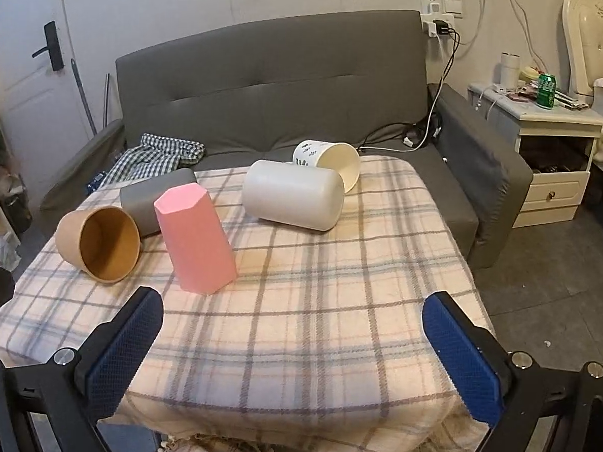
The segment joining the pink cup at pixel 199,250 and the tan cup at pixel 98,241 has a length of 0.203 m.
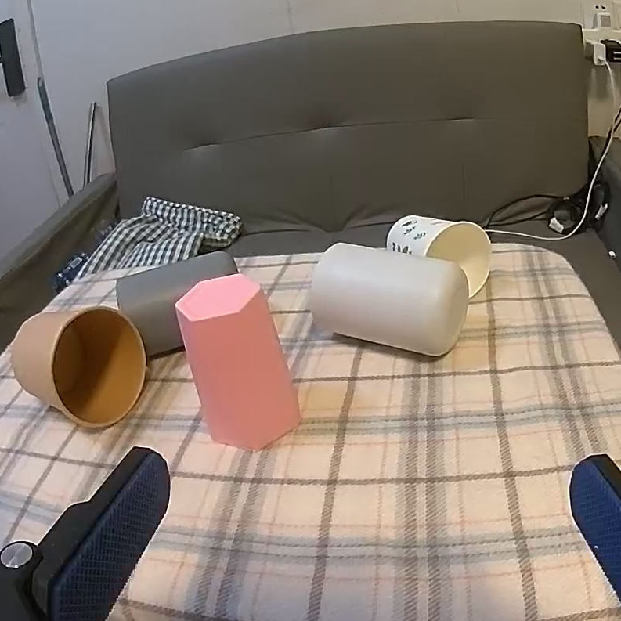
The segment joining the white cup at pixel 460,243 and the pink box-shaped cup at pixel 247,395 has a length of 0.216 m.
